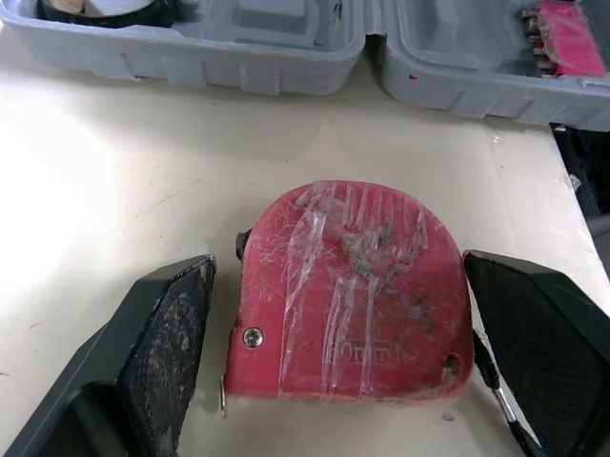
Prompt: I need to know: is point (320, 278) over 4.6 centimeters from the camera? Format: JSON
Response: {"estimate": true}

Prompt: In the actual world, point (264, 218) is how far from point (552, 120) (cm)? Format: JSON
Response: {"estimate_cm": 11.2}

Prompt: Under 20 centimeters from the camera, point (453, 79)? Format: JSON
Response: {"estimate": true}

